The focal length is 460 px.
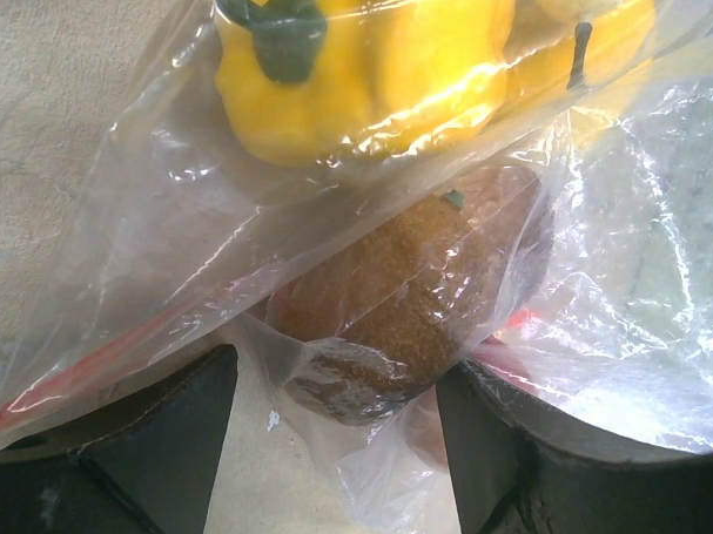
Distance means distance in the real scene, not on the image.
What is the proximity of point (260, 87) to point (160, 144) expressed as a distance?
32mm

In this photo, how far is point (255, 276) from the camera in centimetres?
13.7

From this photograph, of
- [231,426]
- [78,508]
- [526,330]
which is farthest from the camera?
[526,330]

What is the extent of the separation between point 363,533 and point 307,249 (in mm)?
150

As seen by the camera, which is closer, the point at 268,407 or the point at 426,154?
the point at 426,154

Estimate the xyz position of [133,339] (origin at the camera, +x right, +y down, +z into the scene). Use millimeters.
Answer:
(-64, 21, 129)

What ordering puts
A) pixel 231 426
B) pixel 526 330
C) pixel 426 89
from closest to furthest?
pixel 426 89
pixel 231 426
pixel 526 330

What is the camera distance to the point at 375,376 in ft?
0.42

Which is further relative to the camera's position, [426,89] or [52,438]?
[426,89]

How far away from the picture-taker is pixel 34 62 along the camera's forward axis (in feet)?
0.36

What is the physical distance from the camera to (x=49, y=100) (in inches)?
4.39

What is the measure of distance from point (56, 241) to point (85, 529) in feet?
0.26

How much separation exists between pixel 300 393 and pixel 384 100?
0.09 meters

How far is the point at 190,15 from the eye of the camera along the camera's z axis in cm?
12.0

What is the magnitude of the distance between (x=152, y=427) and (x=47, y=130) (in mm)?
78

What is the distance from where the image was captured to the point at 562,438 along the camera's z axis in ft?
0.24

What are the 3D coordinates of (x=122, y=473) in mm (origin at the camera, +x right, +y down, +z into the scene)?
(-39, 35, 75)

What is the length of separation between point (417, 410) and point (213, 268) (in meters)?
0.08

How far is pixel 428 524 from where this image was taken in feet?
0.73

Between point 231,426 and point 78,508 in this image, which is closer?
point 78,508

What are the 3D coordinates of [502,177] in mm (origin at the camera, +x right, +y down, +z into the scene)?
(43, -27, 136)

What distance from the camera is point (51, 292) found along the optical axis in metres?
0.12

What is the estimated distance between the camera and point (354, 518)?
7.83 inches
